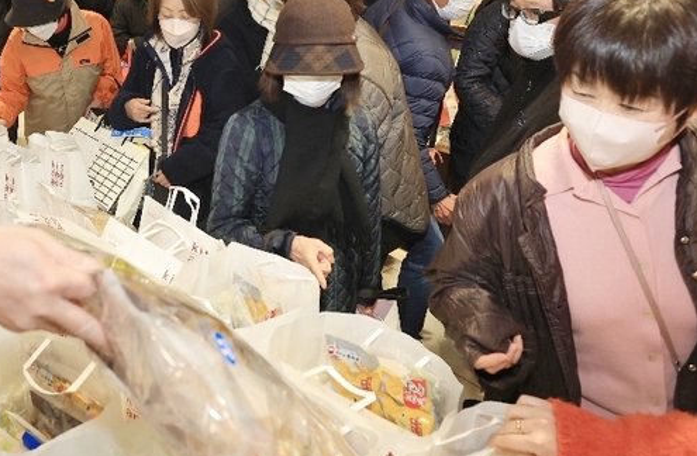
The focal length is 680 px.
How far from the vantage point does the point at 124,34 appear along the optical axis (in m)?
4.36

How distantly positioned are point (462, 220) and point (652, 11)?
0.50 meters

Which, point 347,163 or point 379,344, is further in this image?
point 347,163

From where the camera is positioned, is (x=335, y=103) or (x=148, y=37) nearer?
(x=335, y=103)

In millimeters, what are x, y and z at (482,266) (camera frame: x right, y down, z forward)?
(264, 77, 1466)

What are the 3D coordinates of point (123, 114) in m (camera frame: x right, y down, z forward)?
(-1.01, -0.51, 2.93)

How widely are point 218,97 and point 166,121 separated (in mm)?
428

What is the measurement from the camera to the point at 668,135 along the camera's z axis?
51.4 inches

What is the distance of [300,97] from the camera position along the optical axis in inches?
74.0

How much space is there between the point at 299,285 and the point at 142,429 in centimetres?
48

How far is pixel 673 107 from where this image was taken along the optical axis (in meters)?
1.26

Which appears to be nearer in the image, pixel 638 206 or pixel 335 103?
pixel 638 206

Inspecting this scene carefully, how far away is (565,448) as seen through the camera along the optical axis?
1025 millimetres

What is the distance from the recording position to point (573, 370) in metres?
1.45

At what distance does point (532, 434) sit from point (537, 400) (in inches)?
2.5

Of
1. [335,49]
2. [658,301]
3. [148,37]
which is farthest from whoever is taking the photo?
[148,37]

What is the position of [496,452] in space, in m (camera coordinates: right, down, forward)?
(0.23, 0.36, 1.17)

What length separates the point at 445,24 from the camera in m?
3.02

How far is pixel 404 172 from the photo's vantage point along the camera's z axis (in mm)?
2335

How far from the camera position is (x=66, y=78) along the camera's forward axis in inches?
123

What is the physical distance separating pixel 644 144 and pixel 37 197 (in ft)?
5.39

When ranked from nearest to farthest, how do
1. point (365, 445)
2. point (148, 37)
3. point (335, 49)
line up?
point (365, 445)
point (335, 49)
point (148, 37)

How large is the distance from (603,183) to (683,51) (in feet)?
0.91
